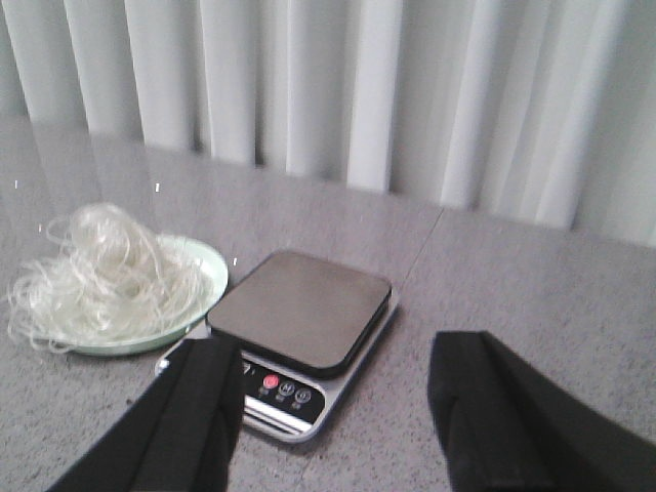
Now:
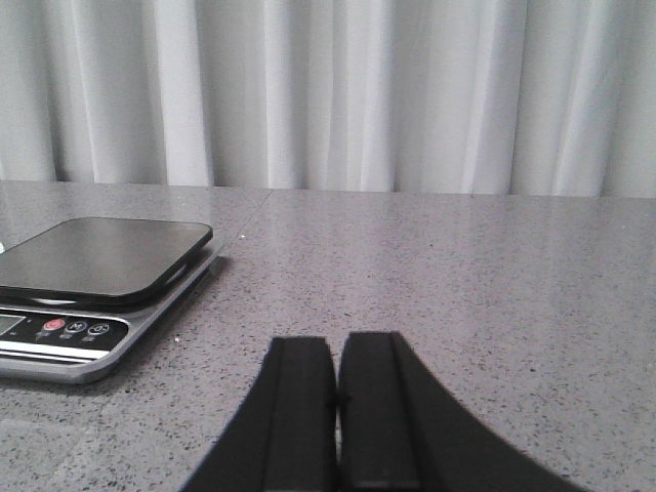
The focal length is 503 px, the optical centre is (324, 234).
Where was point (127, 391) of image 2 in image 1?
[321, 456]
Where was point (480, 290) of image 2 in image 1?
[645, 410]
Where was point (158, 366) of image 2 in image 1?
[343, 435]
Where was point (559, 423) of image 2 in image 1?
out of view
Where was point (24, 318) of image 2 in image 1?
[249, 368]
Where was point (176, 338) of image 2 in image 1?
[357, 404]
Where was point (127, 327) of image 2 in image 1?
[324, 399]
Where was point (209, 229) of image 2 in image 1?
[389, 287]
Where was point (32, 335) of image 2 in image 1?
[256, 390]
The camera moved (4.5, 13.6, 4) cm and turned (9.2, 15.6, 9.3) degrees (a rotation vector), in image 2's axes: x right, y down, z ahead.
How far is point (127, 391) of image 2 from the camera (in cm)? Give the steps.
Match in image 1: (321, 456)
Lens distortion: small
Without the rotation = (321, 456) rotated by (-9.2, -15.6, -9.3) degrees = (222, 579)
Parallax in y = 579 - 391 = 188 px
Pixels from centre = 579 - 234 = 345 px
Depth = (focal length * move down - pixels from centre * move ahead) / parallax = (503 * 13.6 - 345 * 4) / 188 = (6840.8 - 1380) / 188 = 5460.8 / 188 = 29.0 cm
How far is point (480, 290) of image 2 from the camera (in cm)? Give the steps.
Match in image 1: (645, 410)
Lens distortion: small
Without the rotation = (645, 410) rotated by (-9.2, -15.6, -9.3) degrees = (517, 435)
Parallax in y = 435 - 290 = 145 px
Pixels from centre = 435 - 234 = 201 px
Depth = (focal length * move down - pixels from centre * move ahead) / parallax = (503 * 13.6 - 201 * 4) / 145 = (6840.8 - 804) / 145 = 6036.8 / 145 = 41.6 cm
